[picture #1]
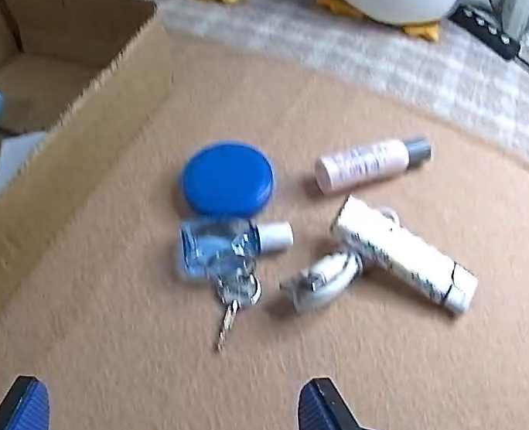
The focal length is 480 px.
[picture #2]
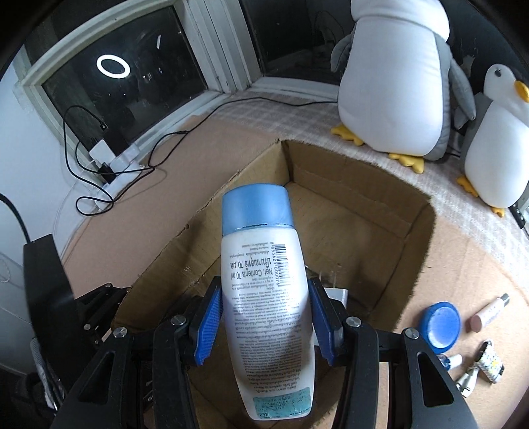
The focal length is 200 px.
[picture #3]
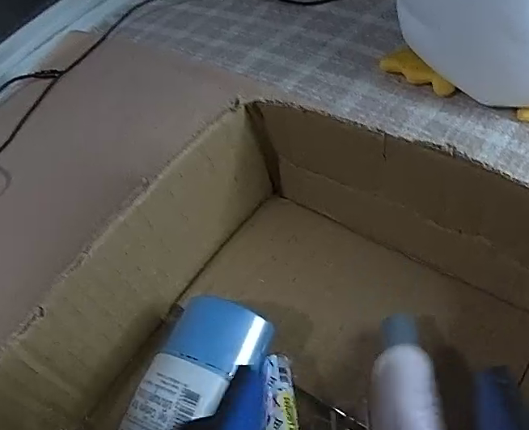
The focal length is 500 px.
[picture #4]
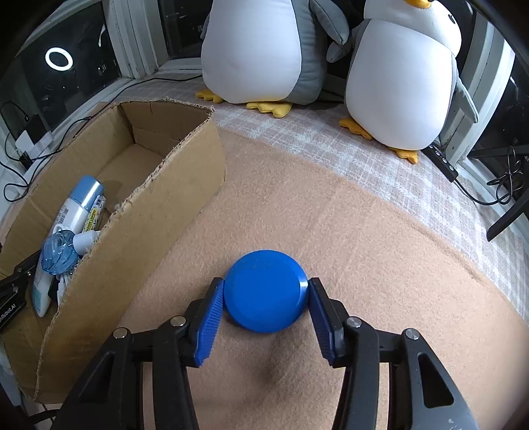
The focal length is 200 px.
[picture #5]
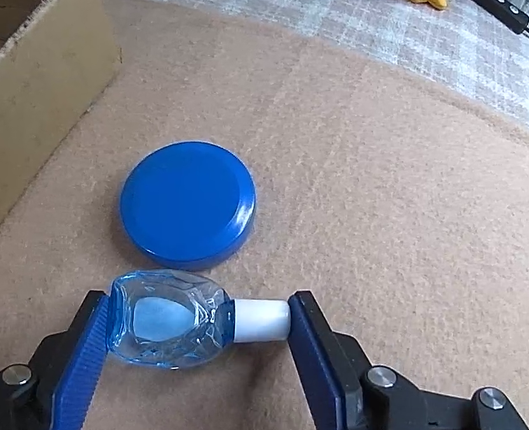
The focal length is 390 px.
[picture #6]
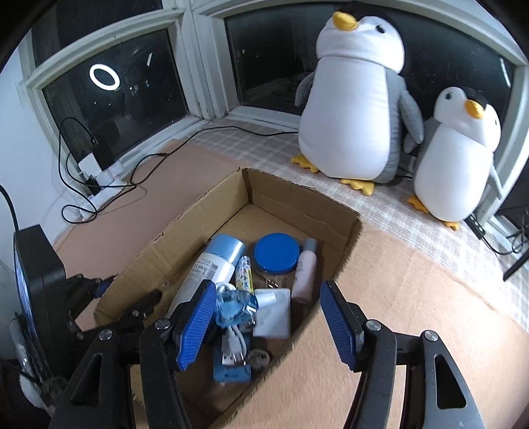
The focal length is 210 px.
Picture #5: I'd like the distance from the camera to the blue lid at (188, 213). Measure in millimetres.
about 135 millimeters
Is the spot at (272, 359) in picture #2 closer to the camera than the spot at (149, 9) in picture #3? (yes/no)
yes
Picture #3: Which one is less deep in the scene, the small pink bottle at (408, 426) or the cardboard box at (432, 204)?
the small pink bottle
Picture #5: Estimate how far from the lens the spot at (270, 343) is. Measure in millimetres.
about 128 millimeters
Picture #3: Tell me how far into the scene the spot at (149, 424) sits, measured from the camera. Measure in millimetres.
about 170 millimeters
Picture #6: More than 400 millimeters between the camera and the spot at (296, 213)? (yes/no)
no
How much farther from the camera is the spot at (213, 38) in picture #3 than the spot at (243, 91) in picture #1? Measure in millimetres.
90 millimeters
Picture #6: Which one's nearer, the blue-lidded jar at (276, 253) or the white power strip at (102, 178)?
the blue-lidded jar
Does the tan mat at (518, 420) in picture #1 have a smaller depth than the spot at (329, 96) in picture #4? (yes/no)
yes
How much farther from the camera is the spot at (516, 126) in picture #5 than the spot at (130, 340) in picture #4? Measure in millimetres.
118 millimeters
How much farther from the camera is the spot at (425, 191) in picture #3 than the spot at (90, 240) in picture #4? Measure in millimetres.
90 millimeters
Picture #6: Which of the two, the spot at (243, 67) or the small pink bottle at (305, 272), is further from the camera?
the spot at (243, 67)
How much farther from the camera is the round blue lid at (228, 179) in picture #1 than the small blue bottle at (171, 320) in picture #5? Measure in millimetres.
149 millimeters
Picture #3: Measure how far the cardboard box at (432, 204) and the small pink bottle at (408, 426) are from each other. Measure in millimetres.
about 90 millimeters
